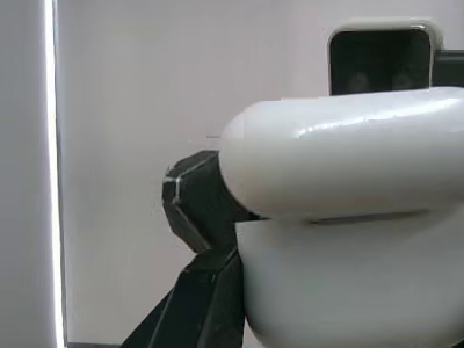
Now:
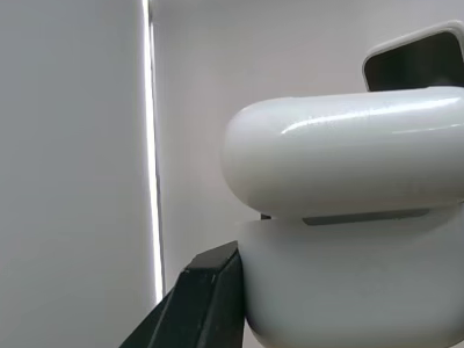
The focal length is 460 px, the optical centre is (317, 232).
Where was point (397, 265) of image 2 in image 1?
moved
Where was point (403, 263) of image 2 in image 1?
moved
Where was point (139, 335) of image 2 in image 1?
on the gripper
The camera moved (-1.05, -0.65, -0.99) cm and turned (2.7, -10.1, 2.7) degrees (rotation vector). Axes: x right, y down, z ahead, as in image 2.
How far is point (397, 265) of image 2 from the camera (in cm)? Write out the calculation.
In image 1: it moved, so can't triangulate
Depth ≈ 8.8 cm
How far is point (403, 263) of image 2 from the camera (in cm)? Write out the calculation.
In image 1: it moved, so can't triangulate
Depth ≈ 8.8 cm
